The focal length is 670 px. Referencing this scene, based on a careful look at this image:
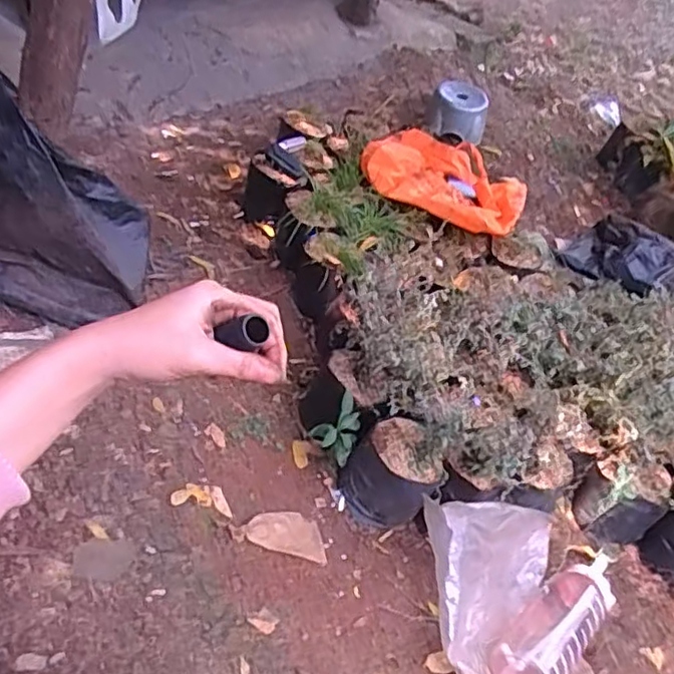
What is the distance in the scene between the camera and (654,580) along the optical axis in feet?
4.272

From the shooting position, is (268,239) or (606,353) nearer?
(606,353)

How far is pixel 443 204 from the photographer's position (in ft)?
5.518

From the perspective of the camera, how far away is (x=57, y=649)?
831 mm

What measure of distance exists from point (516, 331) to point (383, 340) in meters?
0.360

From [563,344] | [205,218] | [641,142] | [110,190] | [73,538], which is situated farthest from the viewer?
[641,142]

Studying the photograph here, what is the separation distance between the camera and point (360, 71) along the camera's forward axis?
243.2cm

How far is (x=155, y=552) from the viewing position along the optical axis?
0.928 metres

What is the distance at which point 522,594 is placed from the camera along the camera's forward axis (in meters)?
1.204

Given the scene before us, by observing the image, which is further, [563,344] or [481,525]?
[563,344]

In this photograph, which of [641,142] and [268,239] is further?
[641,142]

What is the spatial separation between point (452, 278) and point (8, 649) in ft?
3.858

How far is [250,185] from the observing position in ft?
5.770

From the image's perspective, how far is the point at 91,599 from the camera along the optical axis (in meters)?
0.878

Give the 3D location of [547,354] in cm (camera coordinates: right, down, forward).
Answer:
(44.6, 3.7, 142.4)

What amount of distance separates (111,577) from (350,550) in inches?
16.57

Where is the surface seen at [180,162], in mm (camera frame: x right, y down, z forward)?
(-437, -485, 1871)

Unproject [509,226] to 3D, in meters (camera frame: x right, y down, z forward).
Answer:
(0.444, -0.286, 1.735)

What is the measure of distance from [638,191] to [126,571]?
211.6 centimetres

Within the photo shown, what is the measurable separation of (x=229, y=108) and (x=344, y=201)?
0.792 metres

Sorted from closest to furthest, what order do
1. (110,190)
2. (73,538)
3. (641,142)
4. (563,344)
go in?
(73,538)
(110,190)
(563,344)
(641,142)

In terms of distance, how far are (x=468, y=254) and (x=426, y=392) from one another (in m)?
0.592

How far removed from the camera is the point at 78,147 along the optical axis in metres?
1.816
